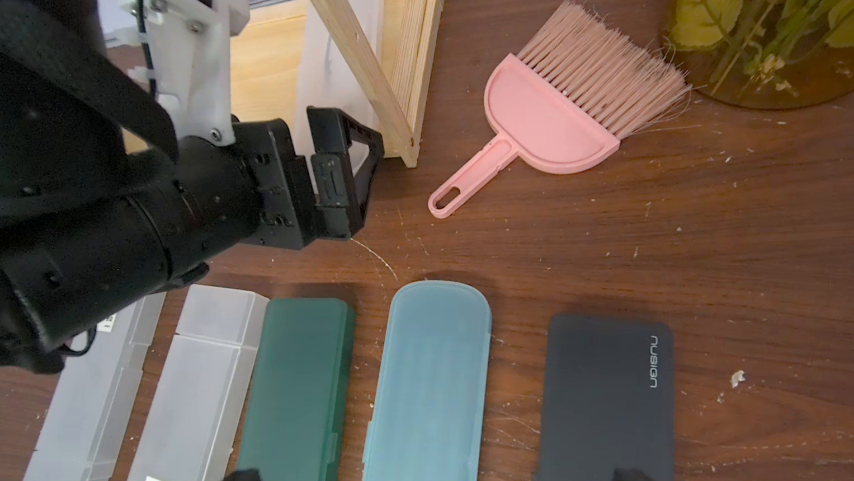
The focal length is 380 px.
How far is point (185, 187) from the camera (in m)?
0.18
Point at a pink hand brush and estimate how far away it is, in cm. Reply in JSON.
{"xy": [584, 87], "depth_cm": 30.1}
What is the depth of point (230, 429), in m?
0.31
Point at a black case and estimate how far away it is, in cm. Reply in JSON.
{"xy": [610, 362], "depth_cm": 22.3}
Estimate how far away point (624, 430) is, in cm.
21.1
